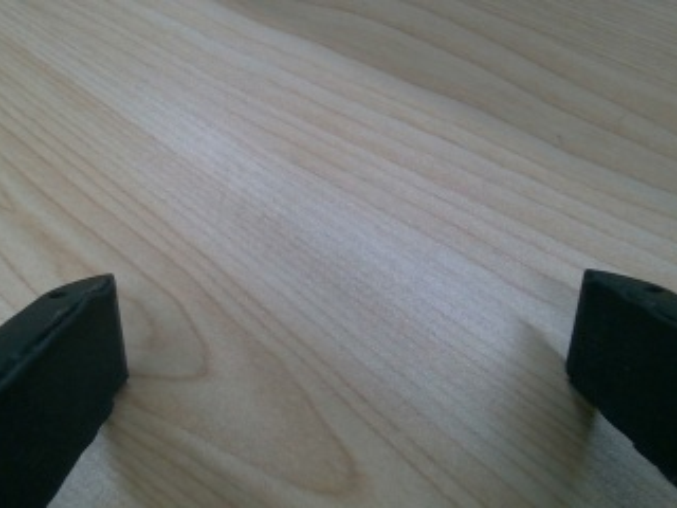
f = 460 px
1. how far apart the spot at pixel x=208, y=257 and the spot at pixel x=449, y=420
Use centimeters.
~6.3 cm.
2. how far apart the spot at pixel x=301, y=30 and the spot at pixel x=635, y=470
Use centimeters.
~14.1 cm.
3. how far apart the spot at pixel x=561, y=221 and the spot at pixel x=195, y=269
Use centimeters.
~8.9 cm.
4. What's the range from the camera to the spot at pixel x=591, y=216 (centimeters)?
~11.8 cm.
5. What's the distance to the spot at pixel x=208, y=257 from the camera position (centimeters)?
~10.6 cm.
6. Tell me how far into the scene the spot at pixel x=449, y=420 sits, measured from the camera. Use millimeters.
~93 mm.
